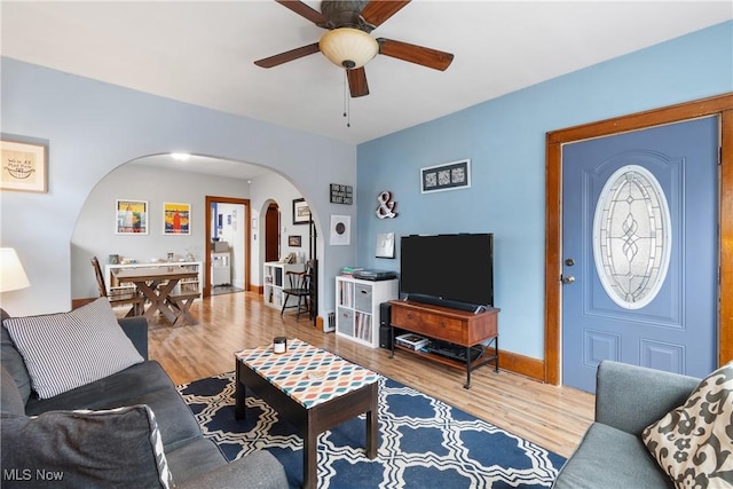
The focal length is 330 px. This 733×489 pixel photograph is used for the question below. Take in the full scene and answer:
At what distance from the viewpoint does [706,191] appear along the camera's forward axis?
2.10 meters

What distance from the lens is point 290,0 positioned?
1509 millimetres

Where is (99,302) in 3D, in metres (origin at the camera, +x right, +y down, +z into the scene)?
(-1.69, 0.37, 2.11)

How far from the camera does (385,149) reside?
419 centimetres

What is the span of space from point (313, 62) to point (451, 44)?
3.24 feet

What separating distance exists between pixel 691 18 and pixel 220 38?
2.89 metres

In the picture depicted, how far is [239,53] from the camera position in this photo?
2.34 m

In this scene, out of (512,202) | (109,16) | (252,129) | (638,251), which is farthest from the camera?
(252,129)

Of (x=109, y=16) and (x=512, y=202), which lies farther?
(x=512, y=202)

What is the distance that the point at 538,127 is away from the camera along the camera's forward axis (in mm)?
2814

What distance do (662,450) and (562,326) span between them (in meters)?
1.66

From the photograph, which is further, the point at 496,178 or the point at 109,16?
the point at 496,178

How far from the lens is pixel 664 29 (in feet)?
6.82

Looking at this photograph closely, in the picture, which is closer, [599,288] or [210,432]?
[210,432]

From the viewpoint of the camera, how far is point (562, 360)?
2.72 m

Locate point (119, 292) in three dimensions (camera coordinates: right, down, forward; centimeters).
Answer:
(-383, 75, 517)

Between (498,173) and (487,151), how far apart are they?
0.25m

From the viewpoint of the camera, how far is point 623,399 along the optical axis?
1.39m

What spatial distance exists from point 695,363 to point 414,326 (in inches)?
77.3

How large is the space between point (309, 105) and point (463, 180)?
1.69 m

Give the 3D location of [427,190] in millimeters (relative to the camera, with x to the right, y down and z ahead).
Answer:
(677, -595, 3678)

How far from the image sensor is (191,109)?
3193mm

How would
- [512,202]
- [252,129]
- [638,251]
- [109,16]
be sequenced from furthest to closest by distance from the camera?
1. [252,129]
2. [512,202]
3. [638,251]
4. [109,16]
